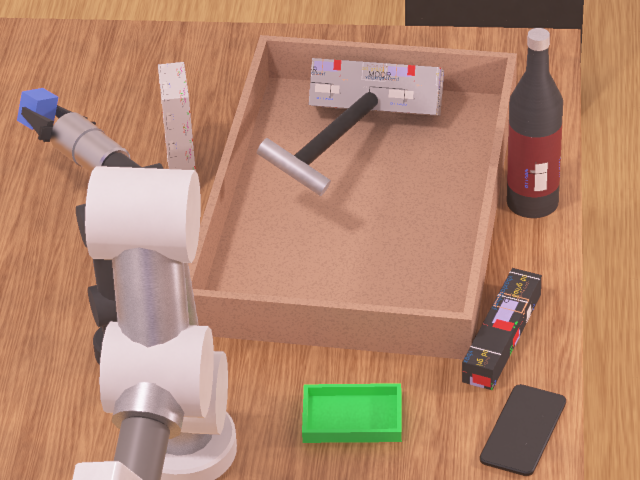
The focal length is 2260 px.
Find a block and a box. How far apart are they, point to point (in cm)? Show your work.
Block: at (38, 104), depth ≈ 326.5 cm
Box: at (501, 329), depth ≈ 304.2 cm
Gap in the image plane ≈ 72.5 cm
Depth gap = 326.5 - 304.2 = 22.3 cm
Distance = √(gap in the image plane² + depth gap²) = √(72.5² + 22.3²) = 75.9 cm
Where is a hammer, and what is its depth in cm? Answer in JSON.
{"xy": [316, 146], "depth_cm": 322.2}
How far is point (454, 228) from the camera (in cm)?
325.7
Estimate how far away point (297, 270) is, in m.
3.200
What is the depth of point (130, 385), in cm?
255.4
